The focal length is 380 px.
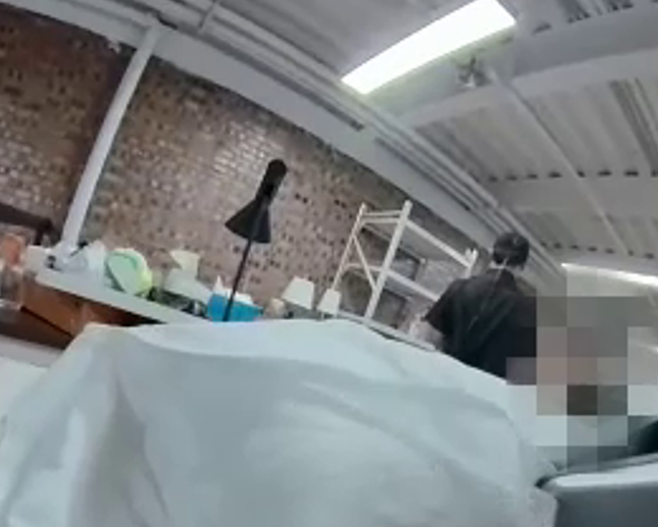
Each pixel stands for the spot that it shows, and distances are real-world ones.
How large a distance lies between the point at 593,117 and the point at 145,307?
3214mm

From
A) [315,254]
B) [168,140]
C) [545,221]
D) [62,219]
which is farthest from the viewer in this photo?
[545,221]

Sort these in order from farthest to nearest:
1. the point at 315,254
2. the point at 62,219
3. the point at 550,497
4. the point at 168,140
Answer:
1. the point at 315,254
2. the point at 168,140
3. the point at 62,219
4. the point at 550,497

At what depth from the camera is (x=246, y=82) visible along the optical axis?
3017 mm

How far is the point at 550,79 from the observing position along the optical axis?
2.056m

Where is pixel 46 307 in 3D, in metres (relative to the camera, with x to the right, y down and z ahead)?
(-0.583, 0.064, 0.682)

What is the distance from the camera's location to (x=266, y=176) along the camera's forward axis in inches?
35.25

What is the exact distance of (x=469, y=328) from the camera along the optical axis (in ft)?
5.646

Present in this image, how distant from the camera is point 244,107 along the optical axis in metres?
3.050

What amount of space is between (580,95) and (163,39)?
295.1 cm

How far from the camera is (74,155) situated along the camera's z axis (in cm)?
244.4

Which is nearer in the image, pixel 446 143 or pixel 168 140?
pixel 168 140

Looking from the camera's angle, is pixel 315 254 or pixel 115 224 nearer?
pixel 115 224

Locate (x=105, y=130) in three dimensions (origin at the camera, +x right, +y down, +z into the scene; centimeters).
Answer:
(-147.8, -96.8, 241.4)

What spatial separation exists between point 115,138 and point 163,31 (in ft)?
2.923

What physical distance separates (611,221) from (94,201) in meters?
4.754

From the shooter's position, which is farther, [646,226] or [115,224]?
[646,226]

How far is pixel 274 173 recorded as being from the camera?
0.883 m

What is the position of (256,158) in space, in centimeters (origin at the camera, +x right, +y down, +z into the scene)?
(-56.4, -85.3, 311.0)

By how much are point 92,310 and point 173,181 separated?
7.656 ft

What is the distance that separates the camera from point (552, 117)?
2.833 meters

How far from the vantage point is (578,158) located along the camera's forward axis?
314.4 cm

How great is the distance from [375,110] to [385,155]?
2.306 feet
